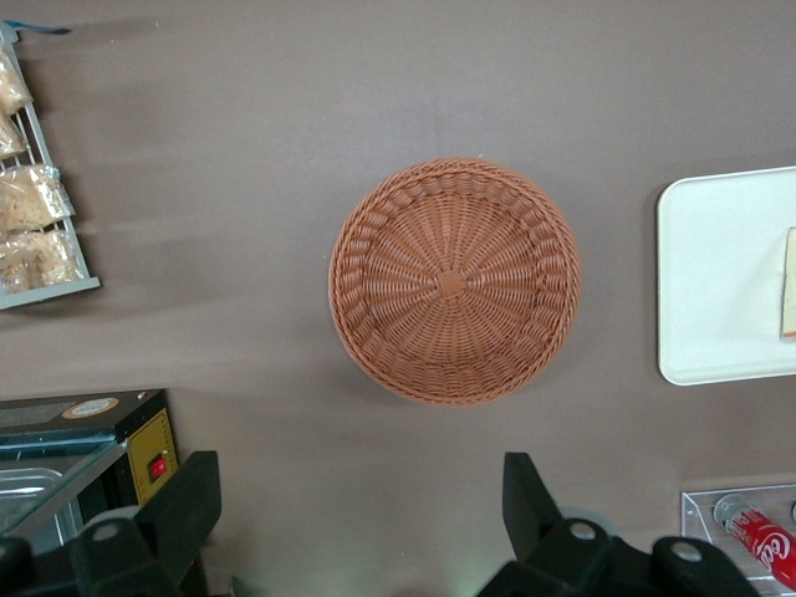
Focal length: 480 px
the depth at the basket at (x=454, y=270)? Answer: Measured from the camera, the basket at (x=454, y=270) is 606 millimeters away.
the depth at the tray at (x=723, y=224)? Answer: Measured from the camera, the tray at (x=723, y=224) is 598 millimeters away.
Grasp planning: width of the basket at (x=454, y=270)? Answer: Width-wise, the basket at (x=454, y=270) comes in at 289 millimeters.
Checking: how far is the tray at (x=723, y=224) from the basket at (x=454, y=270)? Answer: Taking depth into account, the tray at (x=723, y=224) and the basket at (x=454, y=270) are 340 millimeters apart.
